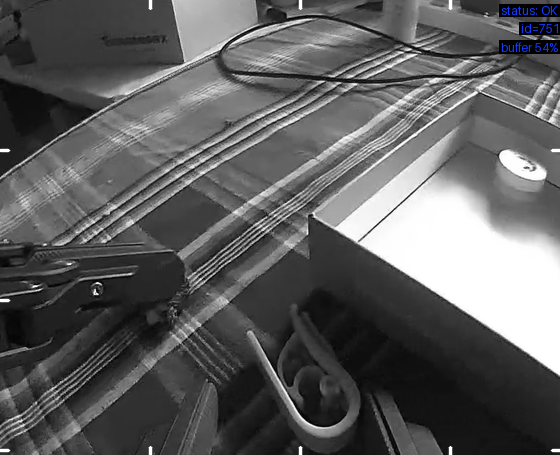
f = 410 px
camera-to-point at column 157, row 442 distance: 0.082 metres
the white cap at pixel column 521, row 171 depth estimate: 0.173 metres
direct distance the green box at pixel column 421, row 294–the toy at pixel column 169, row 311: 0.094 metres
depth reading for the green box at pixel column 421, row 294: 0.112 metres
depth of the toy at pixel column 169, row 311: 0.152 metres
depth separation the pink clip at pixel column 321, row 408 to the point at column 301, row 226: 0.070 metres
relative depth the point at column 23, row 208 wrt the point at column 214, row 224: 0.033 metres
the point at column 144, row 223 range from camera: 0.199 metres
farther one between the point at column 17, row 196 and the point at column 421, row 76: the point at column 421, row 76
